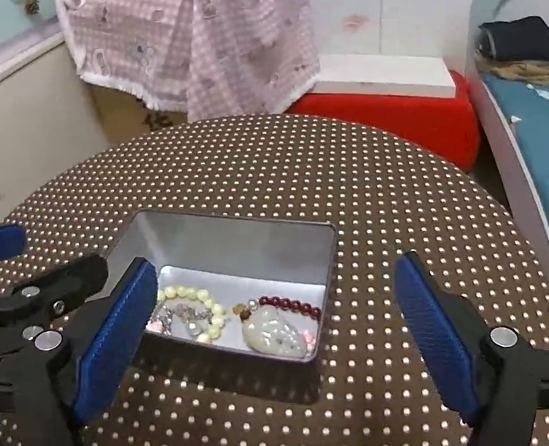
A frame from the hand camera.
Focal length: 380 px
depth reading for the surface at (249, 15) (m)	0.966
more remote of the surface at (78, 362) and the surface at (481, 114)	surface at (481, 114)
closest to lens, the surface at (101, 239) or the surface at (293, 435)	surface at (293, 435)
